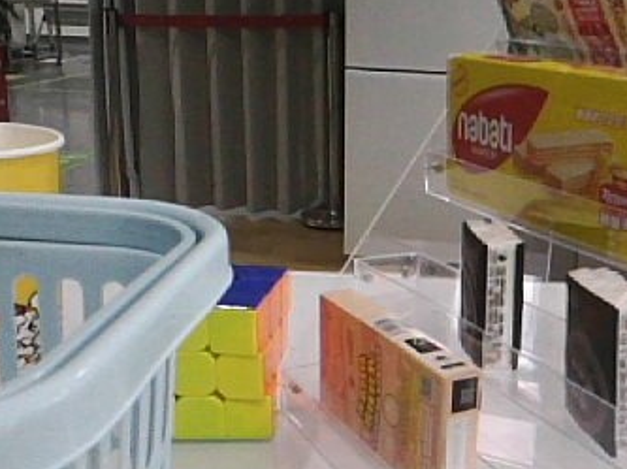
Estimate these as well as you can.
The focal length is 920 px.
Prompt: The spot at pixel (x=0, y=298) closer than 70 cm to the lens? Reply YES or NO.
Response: YES

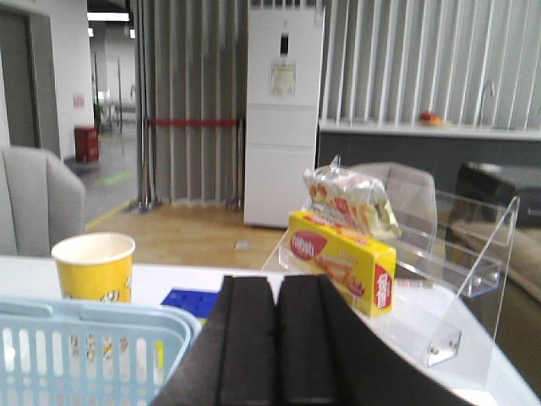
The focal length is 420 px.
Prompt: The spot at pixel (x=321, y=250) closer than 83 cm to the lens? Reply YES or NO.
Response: YES

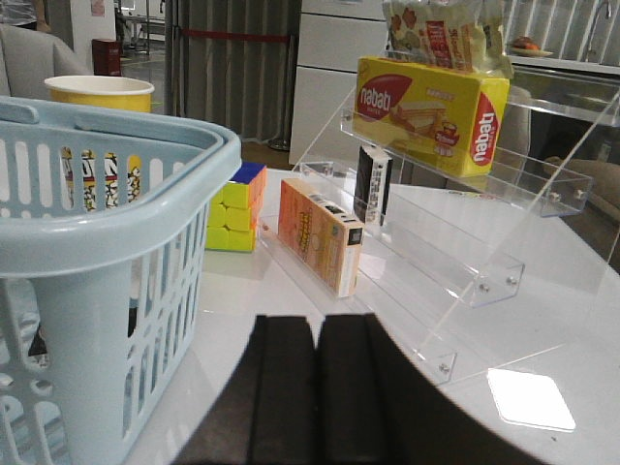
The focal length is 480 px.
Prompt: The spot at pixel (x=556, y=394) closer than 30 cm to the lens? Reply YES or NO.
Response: NO

